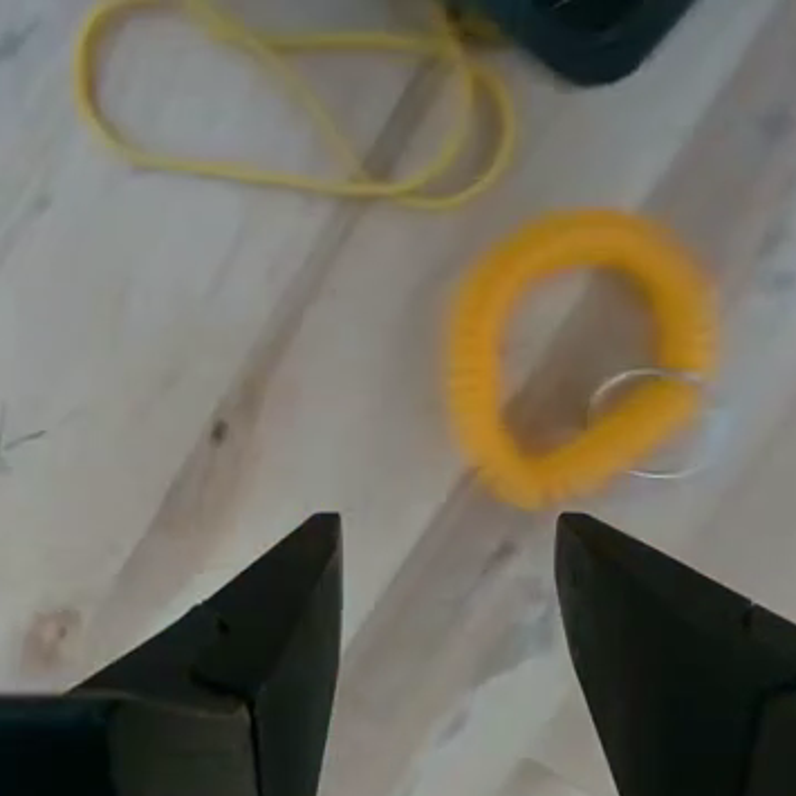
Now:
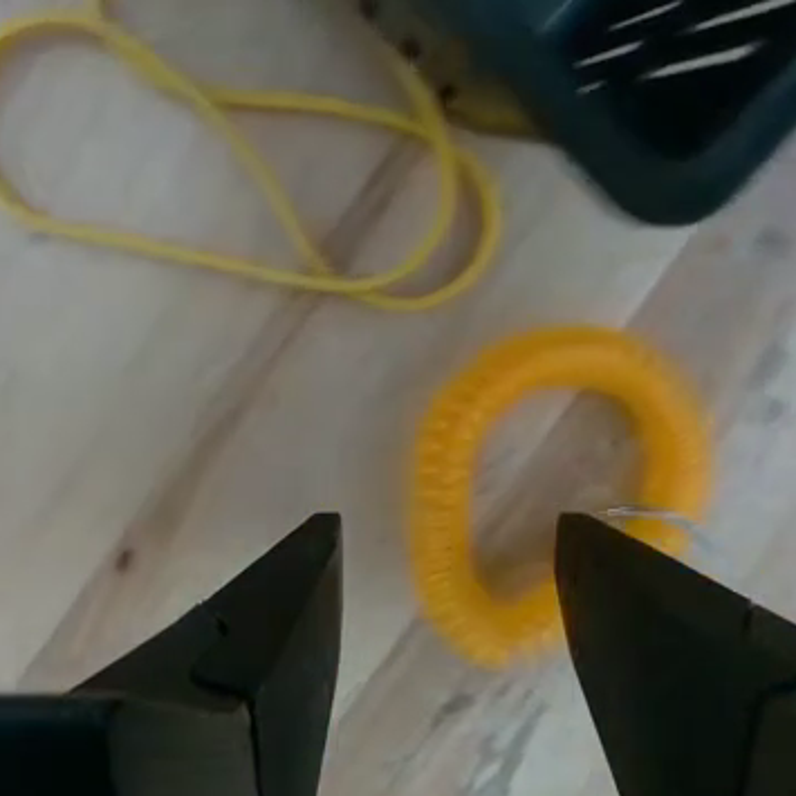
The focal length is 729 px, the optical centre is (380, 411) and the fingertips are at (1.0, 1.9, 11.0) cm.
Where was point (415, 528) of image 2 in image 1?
[455, 392]
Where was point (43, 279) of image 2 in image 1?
[143, 207]
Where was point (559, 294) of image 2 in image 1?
[577, 184]
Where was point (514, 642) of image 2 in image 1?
[549, 489]
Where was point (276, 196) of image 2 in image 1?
[324, 119]
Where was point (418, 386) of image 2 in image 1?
[452, 272]
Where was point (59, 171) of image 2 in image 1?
[152, 115]
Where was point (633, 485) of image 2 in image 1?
[652, 348]
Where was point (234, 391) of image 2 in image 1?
[300, 288]
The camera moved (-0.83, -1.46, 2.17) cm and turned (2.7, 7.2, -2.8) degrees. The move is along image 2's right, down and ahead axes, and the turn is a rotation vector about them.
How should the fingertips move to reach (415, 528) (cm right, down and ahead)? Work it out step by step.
Match in image 1: (455, 392)
Lens distortion: small
Corrected for the turn = (455, 392) rotated by (-2.7, -7.2, 2.8) degrees = (363, 428)
Disparity in y = 428 - 528 = -100 px
Pixels from centre = 428 - 411 = 17 px
Depth = (focal length * move down - pixels from centre * move ahead) / disparity = (729 * (-1.46) - 17 * 2.17) / (-100) = (-1064.34 - 36.89) / (-100) = -1101.23 / (-100) = 11.0 cm
Right of the camera = (x - centre x) * depth / focal length = (415 - 380) * 11.0 / 729 = 0.5 cm
Down from the camera = (y - centre y) * depth / focal length = (528 - 411) * 11.0 / 729 = 1.8 cm
From the fingertips = (right, down, depth) - fingertips = (0.5, 1.8, 11.0) - (1.0, 1.9, 11.0) = (-0.5, -0.1, 0.0) cm
Between the fingers? yes
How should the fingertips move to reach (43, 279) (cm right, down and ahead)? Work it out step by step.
Match in image 1: (143, 207)
Lens distortion: small
Corrected for the turn = (143, 207) rotated by (-2.7, -7.2, 2.8) degrees = (51, 220)
Disparity in y = 220 - 279 = -59 px
Pixels from centre = 220 - 411 = -191 px
Depth = (focal length * move down - pixels from centre * move ahead) / disparity = (729 * (-1.46) - (-191) * 2.17) / (-59) = (-1064.34 - (-414.47)) / (-59) = -649.87 / (-59) = 11.0 cm
Right of the camera = (x - centre x) * depth / focal length = (43 - 380) * 11.0 / 729 = -5.1 cm
Down from the camera = (y - centre y) * depth / focal length = (279 - 411) * 11.0 / 729 = -2.0 cm
From the fingertips = (right, down, depth) - fingertips = (-5.1, -2.0, 11.0) - (1.0, 1.9, 11.0) = (-6.1, -3.9, 0.0) cm
Between the fingers? no
